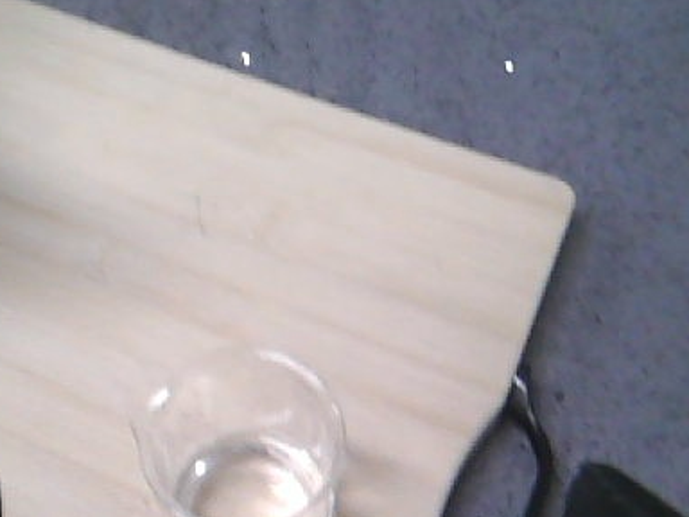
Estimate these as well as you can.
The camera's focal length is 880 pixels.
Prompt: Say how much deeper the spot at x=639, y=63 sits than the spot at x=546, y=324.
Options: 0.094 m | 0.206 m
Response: 0.094 m

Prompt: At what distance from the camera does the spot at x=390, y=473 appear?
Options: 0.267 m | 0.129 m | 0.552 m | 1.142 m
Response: 0.267 m

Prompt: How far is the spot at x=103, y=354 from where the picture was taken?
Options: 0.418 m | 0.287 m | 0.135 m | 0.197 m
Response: 0.287 m

